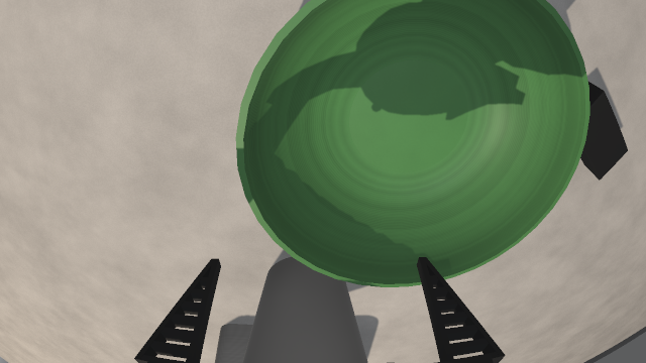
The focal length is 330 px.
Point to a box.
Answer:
(602,135)

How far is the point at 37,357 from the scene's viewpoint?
419mm

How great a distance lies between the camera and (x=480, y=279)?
26.3cm

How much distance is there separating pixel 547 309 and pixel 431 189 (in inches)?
10.84

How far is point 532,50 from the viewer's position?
0.12 m

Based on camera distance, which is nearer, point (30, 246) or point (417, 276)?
point (417, 276)

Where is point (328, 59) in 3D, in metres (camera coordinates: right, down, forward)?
(0.002, -0.055, 0.143)

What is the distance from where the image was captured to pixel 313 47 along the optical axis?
13.1 centimetres

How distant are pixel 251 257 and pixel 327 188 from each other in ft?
0.30

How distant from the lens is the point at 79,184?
19.1 centimetres

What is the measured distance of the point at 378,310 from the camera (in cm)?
27.9

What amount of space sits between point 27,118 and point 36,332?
0.41 metres

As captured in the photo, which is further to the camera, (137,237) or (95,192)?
(137,237)

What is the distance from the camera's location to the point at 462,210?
0.620ft

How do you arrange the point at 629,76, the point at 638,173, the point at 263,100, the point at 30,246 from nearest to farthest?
the point at 263,100, the point at 629,76, the point at 638,173, the point at 30,246

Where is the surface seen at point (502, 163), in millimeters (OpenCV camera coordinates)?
(104, -10, 174)

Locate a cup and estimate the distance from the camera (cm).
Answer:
(304, 319), 18.2 cm

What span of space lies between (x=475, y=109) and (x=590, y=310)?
15.93 inches

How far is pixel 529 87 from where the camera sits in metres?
0.14

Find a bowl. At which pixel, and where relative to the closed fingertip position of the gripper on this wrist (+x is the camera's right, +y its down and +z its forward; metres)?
(411, 133), offset (0.049, -0.058, 0.047)
